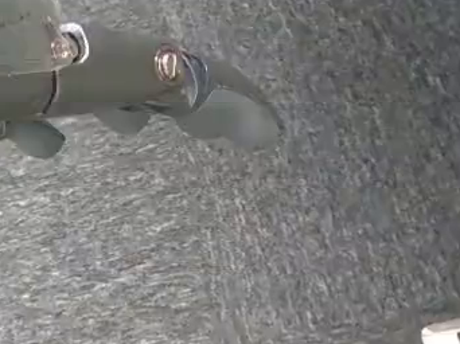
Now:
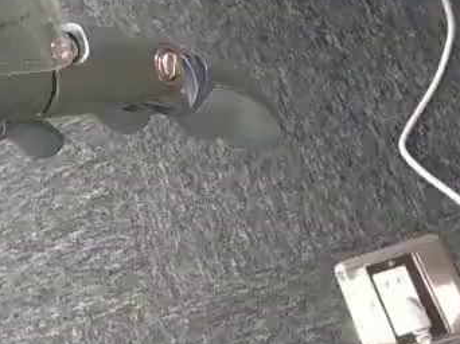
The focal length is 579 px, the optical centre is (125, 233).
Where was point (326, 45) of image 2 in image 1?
[427, 86]
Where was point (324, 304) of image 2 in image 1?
out of view
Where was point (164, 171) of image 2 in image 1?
[241, 209]
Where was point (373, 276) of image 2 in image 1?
out of view
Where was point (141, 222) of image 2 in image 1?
[213, 261]
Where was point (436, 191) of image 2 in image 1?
out of view
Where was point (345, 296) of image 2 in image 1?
out of view
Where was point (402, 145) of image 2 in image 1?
out of view
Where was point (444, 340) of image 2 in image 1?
out of view
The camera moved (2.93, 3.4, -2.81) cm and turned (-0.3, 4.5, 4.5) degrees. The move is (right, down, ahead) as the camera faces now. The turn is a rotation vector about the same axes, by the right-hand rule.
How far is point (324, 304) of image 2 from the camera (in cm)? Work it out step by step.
Match in image 1: out of view, so can't triangulate
Depth ≈ 58.6 cm
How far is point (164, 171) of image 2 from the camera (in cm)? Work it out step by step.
Match in image 1: (241, 209)
Lens distortion: small
Corrected for the turn = (241, 209) rotated by (0.3, -4.5, -4.5) degrees = (192, 199)
Parallax in x = 192 - 164 = 28 px
Pixels from centre = 192 - 125 = 67 px
Depth = (focal length × move right - pixels from centre × move ahead) / parallax = (579 × 2.93 - 67 × (-2.81)) / 28 = (1696.47 - (-188.27)) / 28 = 1884.74 / 28 = 67.3 cm
